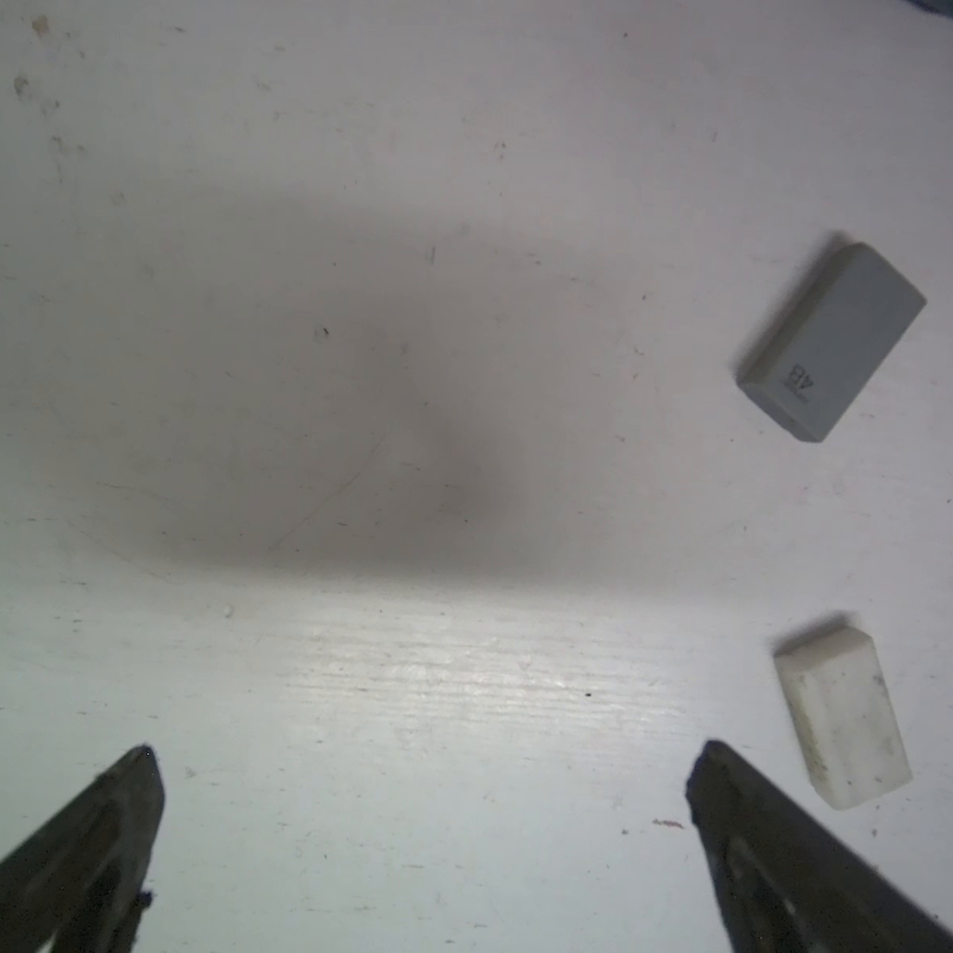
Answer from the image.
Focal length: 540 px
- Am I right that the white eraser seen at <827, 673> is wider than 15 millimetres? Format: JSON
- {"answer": true}
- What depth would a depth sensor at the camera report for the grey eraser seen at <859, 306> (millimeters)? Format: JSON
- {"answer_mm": 140}
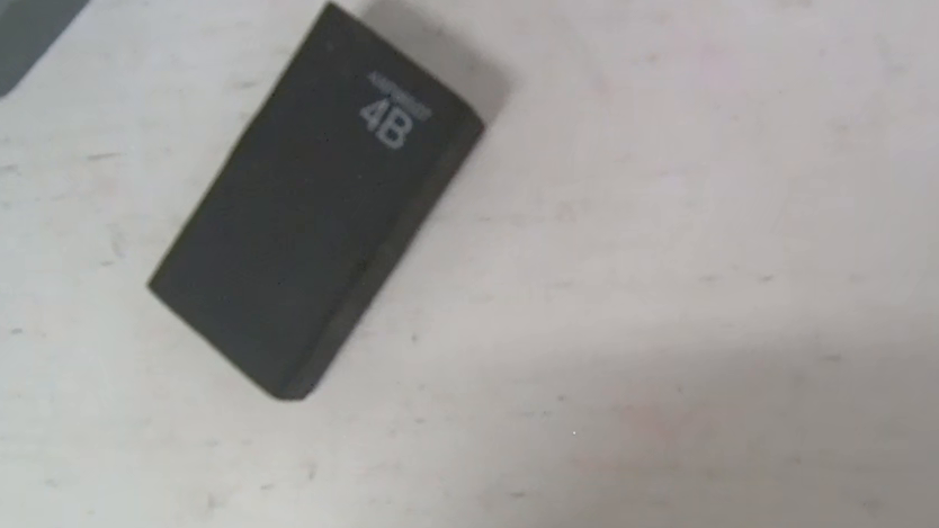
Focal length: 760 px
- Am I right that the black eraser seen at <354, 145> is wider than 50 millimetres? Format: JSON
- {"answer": false}
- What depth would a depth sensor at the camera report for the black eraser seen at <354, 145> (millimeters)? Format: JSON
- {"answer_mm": 99}
